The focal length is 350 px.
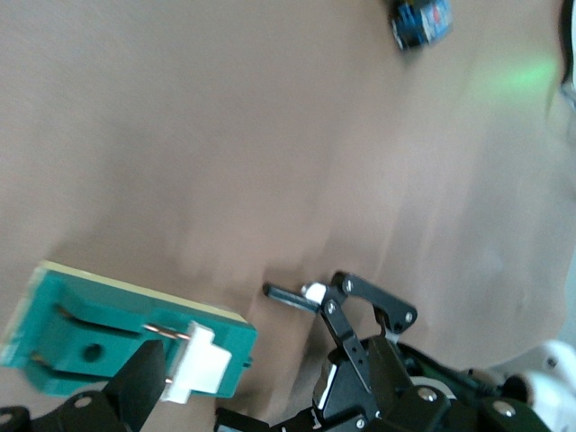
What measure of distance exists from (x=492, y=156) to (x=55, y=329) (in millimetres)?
421

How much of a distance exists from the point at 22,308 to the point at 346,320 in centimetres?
18.2

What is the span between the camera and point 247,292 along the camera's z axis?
24.0 centimetres

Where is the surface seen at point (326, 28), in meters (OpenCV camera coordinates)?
(0.026, -0.135, 0.248)

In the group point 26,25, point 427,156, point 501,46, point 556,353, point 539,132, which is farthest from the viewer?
point 539,132

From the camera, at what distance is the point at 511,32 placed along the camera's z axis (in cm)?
37.7

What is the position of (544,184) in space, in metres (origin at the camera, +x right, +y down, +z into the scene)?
(0.341, -0.045, 0.462)

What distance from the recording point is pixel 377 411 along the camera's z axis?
0.759 ft

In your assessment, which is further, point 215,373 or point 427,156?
point 427,156

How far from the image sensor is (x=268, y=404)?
0.859 feet

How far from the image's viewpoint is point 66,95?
0.171 meters

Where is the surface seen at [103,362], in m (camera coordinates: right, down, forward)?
(-0.082, 0.063, 0.151)

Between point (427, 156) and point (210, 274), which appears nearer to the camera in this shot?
point (210, 274)

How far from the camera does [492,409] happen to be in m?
0.094

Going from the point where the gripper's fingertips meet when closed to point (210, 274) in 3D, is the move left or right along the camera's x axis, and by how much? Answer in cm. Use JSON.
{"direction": "left", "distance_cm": 4.1}

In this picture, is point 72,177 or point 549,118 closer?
point 72,177

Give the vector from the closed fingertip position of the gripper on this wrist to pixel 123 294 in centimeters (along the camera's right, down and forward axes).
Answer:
(-7.3, -2.1, 1.0)

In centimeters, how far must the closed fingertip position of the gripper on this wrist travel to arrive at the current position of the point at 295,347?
11.4

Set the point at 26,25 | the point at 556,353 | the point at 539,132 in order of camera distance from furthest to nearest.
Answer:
the point at 539,132 → the point at 556,353 → the point at 26,25

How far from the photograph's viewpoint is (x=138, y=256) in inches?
7.82

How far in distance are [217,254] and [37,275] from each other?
0.095 meters

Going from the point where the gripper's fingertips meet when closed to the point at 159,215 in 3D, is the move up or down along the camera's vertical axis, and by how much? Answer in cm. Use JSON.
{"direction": "up", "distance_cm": 6.1}

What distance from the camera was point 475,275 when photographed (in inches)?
15.59

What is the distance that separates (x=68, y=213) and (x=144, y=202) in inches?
1.47

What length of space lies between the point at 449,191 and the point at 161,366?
31.0 centimetres

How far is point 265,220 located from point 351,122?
104 mm

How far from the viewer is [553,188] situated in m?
0.477
